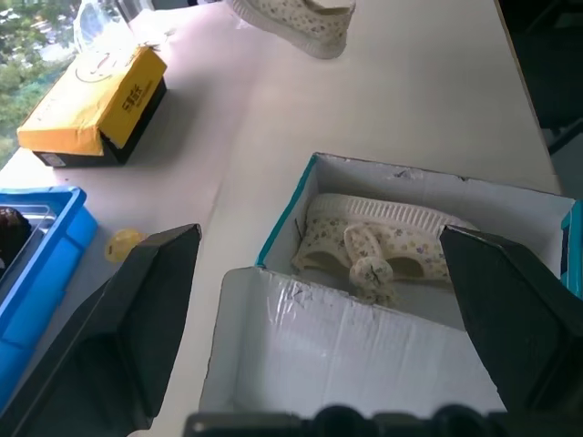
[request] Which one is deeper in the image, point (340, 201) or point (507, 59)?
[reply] Point (507, 59) sits farther back.
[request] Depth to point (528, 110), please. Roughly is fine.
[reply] Roughly 16 inches from the viewpoint.
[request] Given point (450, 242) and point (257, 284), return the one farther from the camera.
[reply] Point (257, 284) lies farther out.
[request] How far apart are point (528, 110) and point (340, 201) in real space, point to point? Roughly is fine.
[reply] 11 inches or so.
